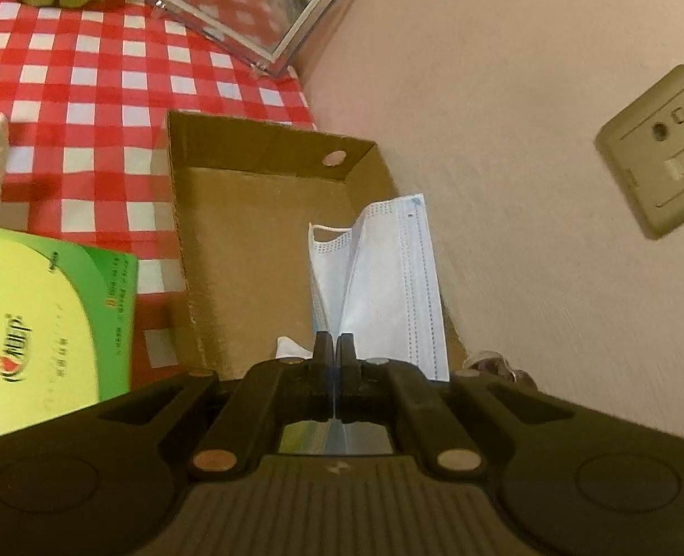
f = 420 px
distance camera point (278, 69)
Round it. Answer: 45 cm
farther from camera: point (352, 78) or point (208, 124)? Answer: point (352, 78)
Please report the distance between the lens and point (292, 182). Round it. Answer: 40 cm
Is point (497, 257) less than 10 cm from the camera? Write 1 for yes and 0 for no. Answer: 0
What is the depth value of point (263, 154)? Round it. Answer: 36 cm
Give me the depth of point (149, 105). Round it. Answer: 35 cm
